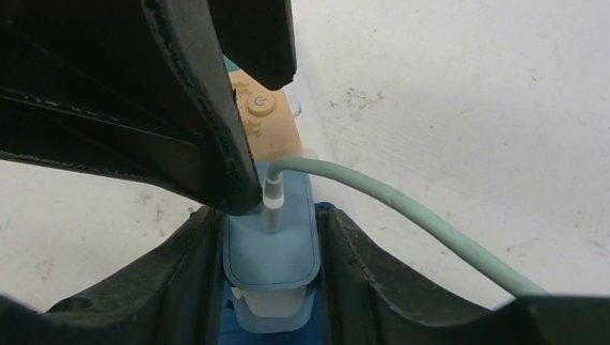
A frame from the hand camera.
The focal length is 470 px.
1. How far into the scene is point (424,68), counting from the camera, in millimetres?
About 344 mm
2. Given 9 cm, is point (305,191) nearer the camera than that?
No
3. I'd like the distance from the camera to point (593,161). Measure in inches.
About 11.8 in
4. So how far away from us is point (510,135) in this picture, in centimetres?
About 31.2 cm
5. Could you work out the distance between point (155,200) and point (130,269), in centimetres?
About 21.5 cm
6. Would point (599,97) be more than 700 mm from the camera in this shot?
No
